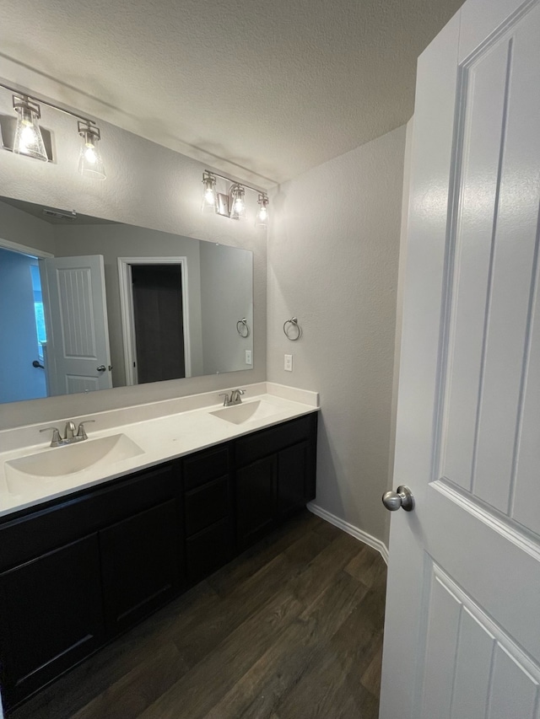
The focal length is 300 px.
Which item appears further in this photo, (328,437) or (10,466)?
(328,437)

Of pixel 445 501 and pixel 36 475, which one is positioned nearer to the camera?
pixel 445 501

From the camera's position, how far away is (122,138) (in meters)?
1.57

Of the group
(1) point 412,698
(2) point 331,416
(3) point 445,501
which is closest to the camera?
(3) point 445,501

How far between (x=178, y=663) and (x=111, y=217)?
6.91ft

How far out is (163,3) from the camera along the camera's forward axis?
0.97 metres

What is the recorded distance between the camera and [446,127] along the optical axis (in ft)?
2.06

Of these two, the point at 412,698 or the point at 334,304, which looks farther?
the point at 334,304

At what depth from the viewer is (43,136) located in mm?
1336

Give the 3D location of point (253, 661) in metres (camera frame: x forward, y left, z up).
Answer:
(1.24, 0.07, -1.27)

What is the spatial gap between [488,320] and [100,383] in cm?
168

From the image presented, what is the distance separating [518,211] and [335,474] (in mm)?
1865

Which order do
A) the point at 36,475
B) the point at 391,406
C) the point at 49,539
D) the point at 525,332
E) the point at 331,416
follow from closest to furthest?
the point at 525,332
the point at 49,539
the point at 36,475
the point at 391,406
the point at 331,416

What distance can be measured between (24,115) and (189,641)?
2.33 metres

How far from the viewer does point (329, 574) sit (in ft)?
5.45

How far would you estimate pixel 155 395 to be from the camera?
5.95 ft

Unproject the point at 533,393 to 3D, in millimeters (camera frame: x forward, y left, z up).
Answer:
(486, -433, -55)

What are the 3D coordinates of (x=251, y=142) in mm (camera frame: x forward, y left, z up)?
(1689, 108, 1243)

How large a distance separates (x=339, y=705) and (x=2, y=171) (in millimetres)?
2518

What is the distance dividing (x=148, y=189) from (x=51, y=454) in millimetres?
1476

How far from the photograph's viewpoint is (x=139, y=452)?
140cm

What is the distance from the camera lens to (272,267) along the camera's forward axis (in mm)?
2273

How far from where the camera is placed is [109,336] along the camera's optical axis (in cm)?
161
